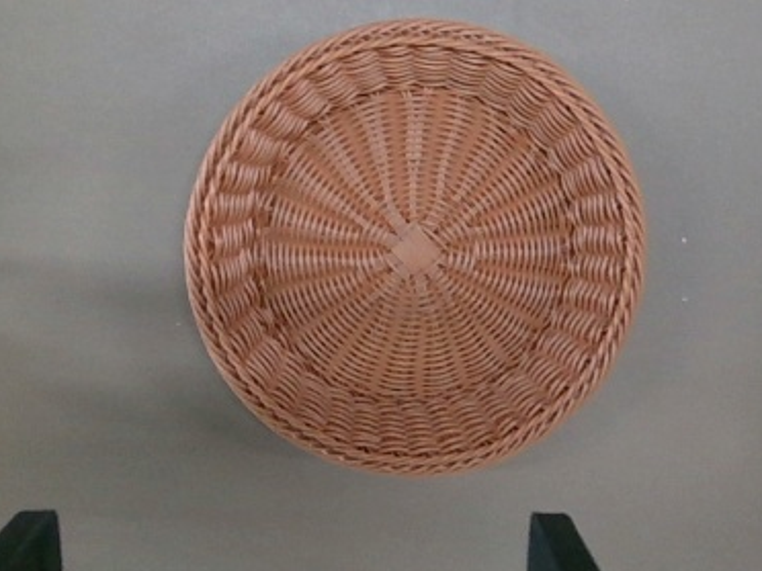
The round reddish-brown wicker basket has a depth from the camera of 54.4 cm.
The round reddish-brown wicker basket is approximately 29.0 cm in width.
